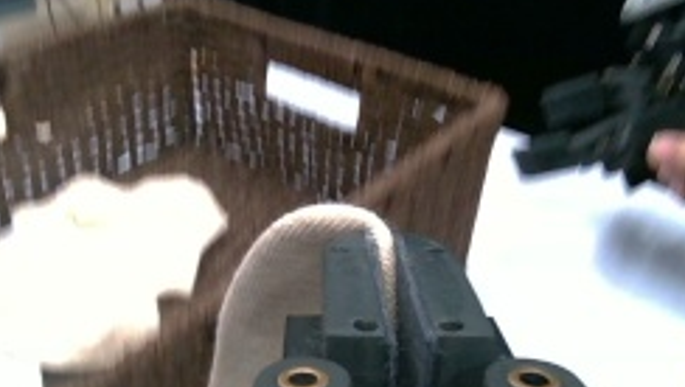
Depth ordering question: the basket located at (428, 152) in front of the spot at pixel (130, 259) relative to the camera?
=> yes
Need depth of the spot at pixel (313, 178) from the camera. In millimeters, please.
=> 443 millimeters
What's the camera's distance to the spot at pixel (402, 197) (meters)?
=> 0.277 meters
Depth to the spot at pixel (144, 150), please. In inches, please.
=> 18.5 inches
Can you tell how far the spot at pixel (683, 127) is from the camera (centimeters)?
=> 36.0 centimeters
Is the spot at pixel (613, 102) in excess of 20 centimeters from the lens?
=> yes
